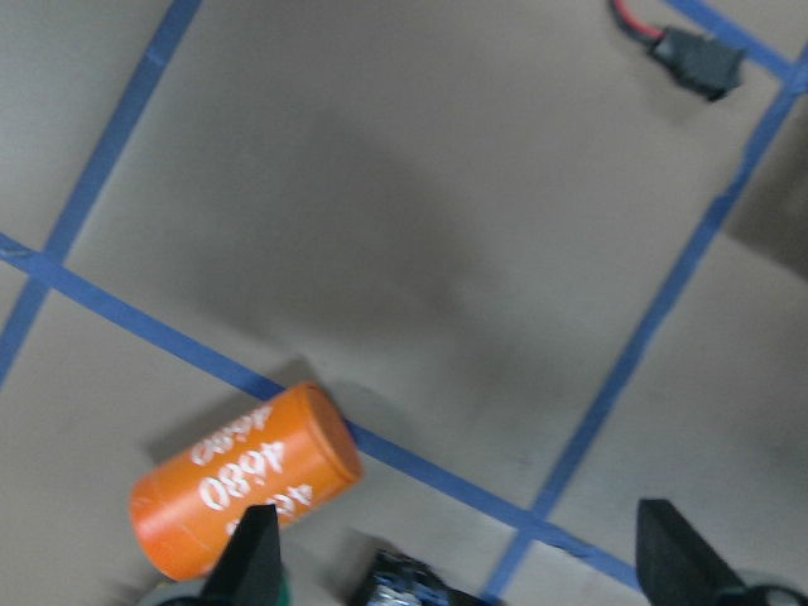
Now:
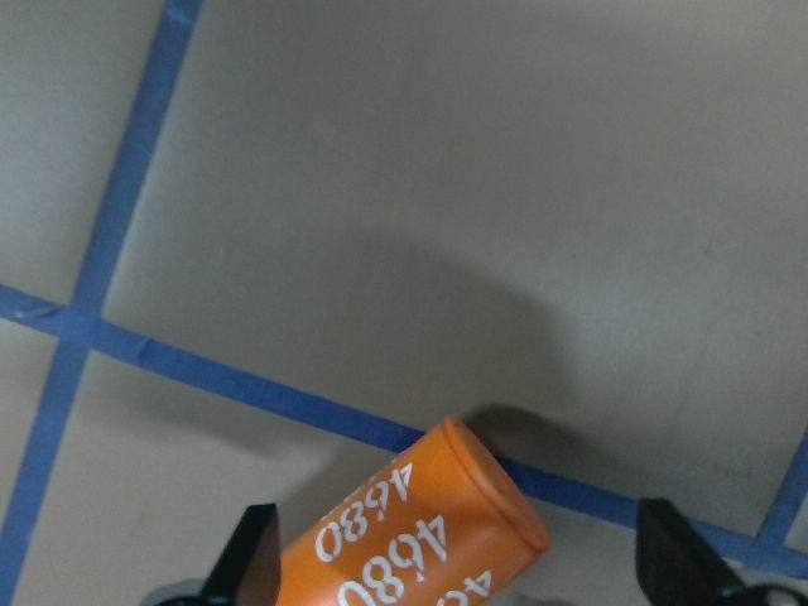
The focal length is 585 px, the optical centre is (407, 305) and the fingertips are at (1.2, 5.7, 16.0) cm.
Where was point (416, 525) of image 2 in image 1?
[262, 446]
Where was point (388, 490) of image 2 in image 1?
[249, 422]
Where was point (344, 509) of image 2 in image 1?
[216, 431]
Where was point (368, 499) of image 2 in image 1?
[234, 426]
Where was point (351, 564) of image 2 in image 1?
[213, 467]
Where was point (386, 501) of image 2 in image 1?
[247, 429]
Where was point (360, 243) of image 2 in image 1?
[264, 243]
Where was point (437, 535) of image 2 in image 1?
[276, 455]
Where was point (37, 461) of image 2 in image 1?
out of view
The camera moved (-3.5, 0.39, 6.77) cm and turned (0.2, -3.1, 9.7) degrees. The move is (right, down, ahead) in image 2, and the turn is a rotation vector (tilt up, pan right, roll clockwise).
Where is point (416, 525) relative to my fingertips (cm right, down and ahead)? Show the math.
In image 1: (262, 446)
Lens distortion: small
Corrected for the turn = (262, 446) rotated by (-0.2, 3.1, -9.7) degrees = (321, 466)
Disparity in x = 321 − 416 = -95 px
Pixels from centre = 321 − 407 = -86 px
Depth = (focal length × move right − pixels from centre × move ahead) / disparity = (585 × (-3.5) − (-86) × 6.77) / (-95) = (-2047.5 − (-582.22)) / (-95) = -1465.28 / (-95) = 15.4 cm
Right of the camera = (x − centre x) × depth / focal length = (416 − 407) × 15.4 / 585 = 0.2 cm
Down from the camera = (y − centre y) × depth / focal length = (525 − 305) × 15.4 / 585 = 5.8 cm
Offset = (right, down, depth) − fingertips = (0.2, 5.8, 15.4) − (1.2, 5.7, 16.0) = (-1.0, 0.1, -0.6) cm
Between the fingers? yes
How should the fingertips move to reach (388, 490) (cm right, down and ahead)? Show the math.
In image 1: (249, 422)
Lens distortion: small
Corrected for the turn = (249, 422) rotated by (-0.2, 3.1, -9.7) degrees = (304, 445)
Disparity in x = 304 − 388 = -84 px
Pixels from centre = 304 − 407 = -103 px
Depth = (focal length × move right − pixels from centre × move ahead) / disparity = (585 × (-3.5) − (-103) × 6.77) / (-84) = (-2047.5 − (-697.31)) / (-84) = -1350.19 / (-84) = 16.1 cm
Right of the camera = (x − centre x) × depth / focal length = (388 − 407) × 16.1 / 585 = -0.5 cm
Down from the camera = (y − centre y) × depth / focal length = (490 − 305) × 16.1 / 585 = 5.1 cm
Offset = (right, down, depth) − fingertips = (-0.5, 5.1, 16.1) − (1.2, 5.7, 16.0) = (-1.7, -0.6, 0.1) cm
Between the fingers? yes
